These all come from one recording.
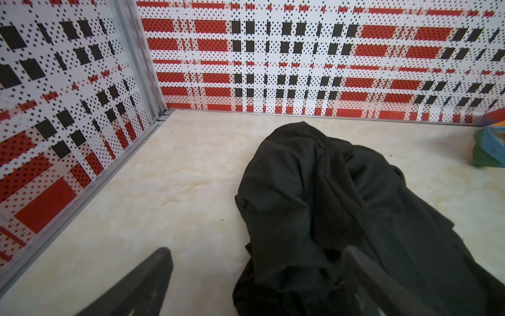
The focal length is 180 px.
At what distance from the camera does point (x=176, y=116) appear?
approximately 43.0 cm
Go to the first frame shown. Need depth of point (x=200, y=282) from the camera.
approximately 17.5 cm
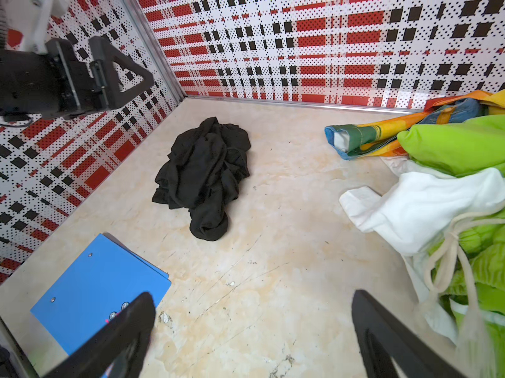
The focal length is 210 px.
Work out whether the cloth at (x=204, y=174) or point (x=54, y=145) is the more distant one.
point (x=54, y=145)
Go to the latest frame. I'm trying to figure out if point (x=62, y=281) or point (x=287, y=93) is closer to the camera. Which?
point (x=62, y=281)
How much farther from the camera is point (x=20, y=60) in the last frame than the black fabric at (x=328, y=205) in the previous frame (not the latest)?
5.5 cm
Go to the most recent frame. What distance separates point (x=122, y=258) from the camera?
approximately 43.6 cm
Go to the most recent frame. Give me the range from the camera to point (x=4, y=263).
approximately 54.2 cm
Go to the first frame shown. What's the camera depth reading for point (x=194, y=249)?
approximately 19.8 cm
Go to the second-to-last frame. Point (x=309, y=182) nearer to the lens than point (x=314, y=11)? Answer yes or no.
yes
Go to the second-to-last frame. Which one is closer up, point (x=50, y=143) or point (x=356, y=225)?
point (x=356, y=225)
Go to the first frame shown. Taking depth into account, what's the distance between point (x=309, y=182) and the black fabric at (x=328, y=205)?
approximately 3.4 cm
